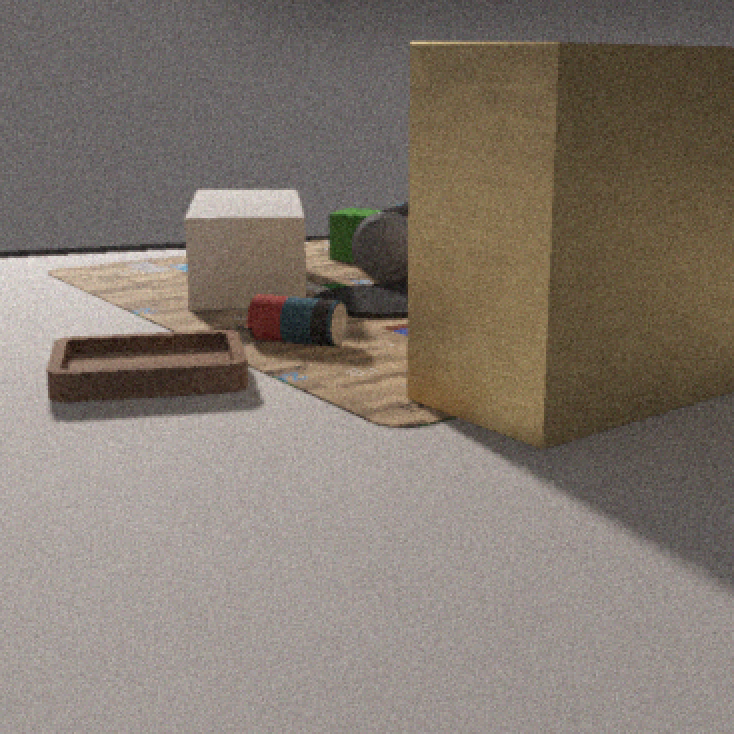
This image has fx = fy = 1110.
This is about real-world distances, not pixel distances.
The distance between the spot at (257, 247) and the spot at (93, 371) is 0.20 metres.
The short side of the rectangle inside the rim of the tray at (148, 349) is 0.06 metres.
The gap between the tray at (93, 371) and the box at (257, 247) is 0.11 metres.
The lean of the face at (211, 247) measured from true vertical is 0 degrees.
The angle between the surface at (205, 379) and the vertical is 0 degrees.
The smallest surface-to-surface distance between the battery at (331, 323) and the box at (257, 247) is 0.06 metres.
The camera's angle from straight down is 74 degrees.
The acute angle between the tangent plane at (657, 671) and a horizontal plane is 0 degrees.
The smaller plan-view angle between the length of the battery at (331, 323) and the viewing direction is 70 degrees.
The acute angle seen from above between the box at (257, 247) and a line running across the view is 85 degrees.
